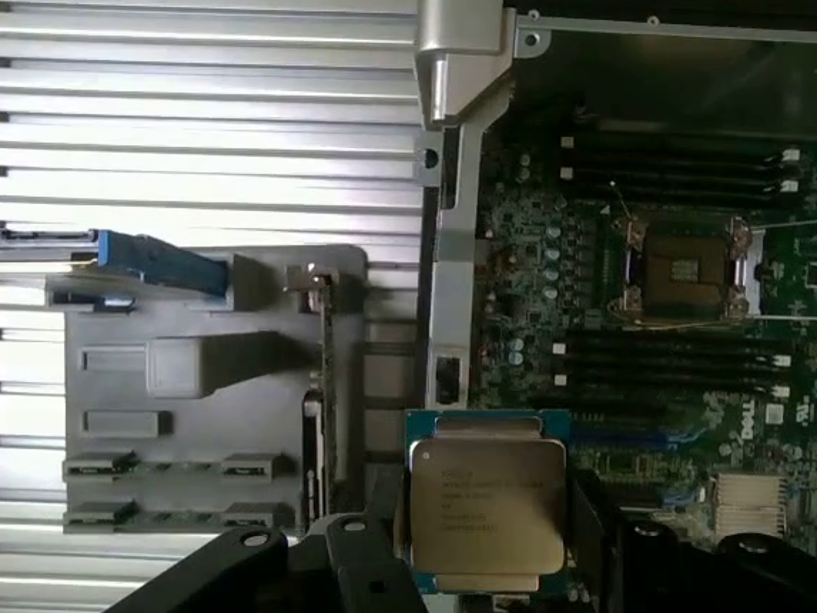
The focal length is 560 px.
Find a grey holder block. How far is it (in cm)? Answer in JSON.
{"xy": [173, 493], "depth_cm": 40.2}
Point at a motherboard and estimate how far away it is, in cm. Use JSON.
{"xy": [689, 291], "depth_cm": 38.1}
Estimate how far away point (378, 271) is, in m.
0.41
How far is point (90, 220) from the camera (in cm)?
41.2
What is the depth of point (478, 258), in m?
0.35
